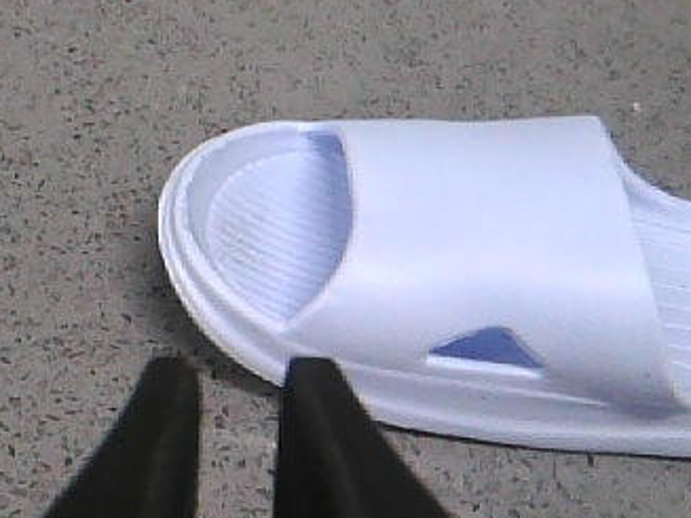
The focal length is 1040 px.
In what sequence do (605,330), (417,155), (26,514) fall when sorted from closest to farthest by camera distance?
(26,514) → (605,330) → (417,155)

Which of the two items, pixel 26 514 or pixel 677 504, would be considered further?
pixel 677 504

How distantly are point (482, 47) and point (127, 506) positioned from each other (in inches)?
14.12

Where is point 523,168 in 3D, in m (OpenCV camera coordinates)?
(0.049, -0.026, 0.297)

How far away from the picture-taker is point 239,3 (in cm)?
39.0

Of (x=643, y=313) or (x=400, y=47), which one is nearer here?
(x=643, y=313)

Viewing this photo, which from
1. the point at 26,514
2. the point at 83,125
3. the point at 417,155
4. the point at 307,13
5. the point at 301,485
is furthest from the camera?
the point at 307,13

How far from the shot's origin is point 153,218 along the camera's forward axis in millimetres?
310

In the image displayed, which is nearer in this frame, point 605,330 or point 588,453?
point 605,330

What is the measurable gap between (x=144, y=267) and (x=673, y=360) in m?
0.15

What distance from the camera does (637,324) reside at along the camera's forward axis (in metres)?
0.27

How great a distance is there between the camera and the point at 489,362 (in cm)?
27.9

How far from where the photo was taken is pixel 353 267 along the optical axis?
26.7 cm

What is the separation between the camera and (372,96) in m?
0.38

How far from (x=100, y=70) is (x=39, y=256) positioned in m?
0.08

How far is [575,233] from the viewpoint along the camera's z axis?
0.926ft

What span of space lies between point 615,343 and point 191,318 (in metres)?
0.11

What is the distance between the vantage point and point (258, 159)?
0.31 metres

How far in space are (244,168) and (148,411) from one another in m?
0.21

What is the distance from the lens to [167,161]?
32.7cm

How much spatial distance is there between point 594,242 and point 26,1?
21.0 centimetres

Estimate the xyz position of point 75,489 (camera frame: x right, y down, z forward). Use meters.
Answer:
(-0.022, 0.018, 0.084)

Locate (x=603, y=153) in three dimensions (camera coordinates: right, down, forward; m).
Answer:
(0.072, -0.030, 0.301)
